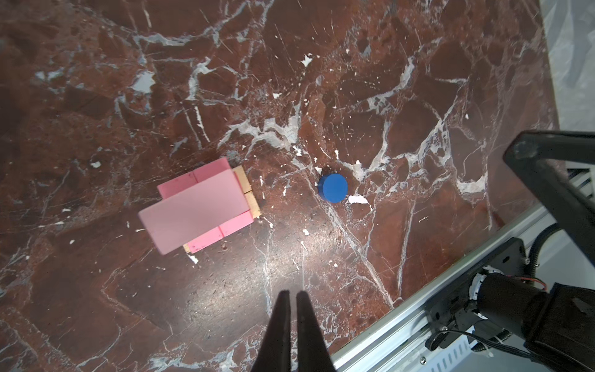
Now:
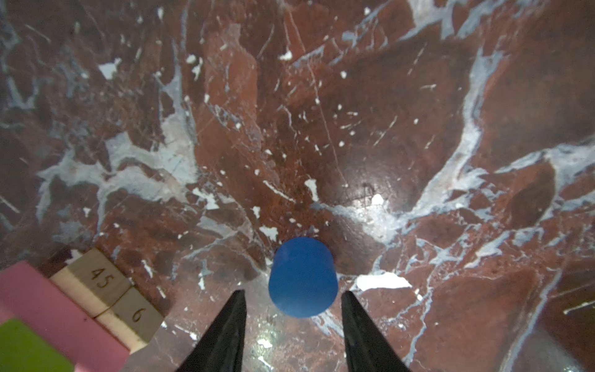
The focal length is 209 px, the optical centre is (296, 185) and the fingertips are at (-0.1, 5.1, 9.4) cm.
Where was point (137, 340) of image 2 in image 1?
[257, 210]
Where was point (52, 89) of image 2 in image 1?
[252, 96]
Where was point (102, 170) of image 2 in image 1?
[258, 130]
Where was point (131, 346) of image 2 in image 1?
[253, 214]
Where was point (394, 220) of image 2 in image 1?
[363, 171]
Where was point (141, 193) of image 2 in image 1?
[271, 143]
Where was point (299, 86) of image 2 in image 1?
[337, 117]
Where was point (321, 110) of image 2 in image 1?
[342, 126]
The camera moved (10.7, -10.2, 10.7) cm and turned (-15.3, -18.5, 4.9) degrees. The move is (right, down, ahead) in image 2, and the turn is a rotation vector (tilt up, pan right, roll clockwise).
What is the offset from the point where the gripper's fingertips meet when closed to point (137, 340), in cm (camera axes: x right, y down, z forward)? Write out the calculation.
Match in image 1: (257, 210)
Lens distortion: small
Without the rotation = (257, 210) rotated by (15.3, 18.5, -4.9) degrees = (325, 154)
Parallax in x = 325 − 137 = 188 px
Pixels from centre = 325 − 296 = 29 px
Depth = (focal length × move right − pixels from centre × move ahead) / parallax = (209 × 10.7 − 29 × 10.7) / 188 = (2236.3 − 310.3) / 188 = 1926 / 188 = 10.2 cm
Right of the camera ≈ -7.8 cm
Down from the camera ≈ 7.1 cm
Offset = (right, down, depth) − fingertips = (-7.8, 7.1, 10.2) − (-0.1, 5.1, 9.4) = (-7.7, 2.0, 0.8) cm
Between the fingers? no
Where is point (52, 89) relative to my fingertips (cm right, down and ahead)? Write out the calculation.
Match in image 1: (252, 96)
Lens distortion: small
Without the rotation = (252, 96) rotated by (15.3, 18.5, -4.9) degrees = (308, 25)
Parallax in x = 308 − 52 = 256 px
Pixels from centre = 308 − 296 = 12 px
Depth = (focal length × move right − pixels from centre × move ahead) / parallax = (209 × 10.7 − 12 × 10.7) / 256 = (2236.3 − 128.4) / 256 = 2107.9 / 256 = 8.2 cm
Right of the camera ≈ -9.6 cm
Down from the camera ≈ -3.5 cm
Offset = (right, down, depth) − fingertips = (-9.6, -3.5, 8.2) − (-0.1, 5.1, 9.4) = (-9.5, -8.6, -1.2) cm
Between the fingers? no
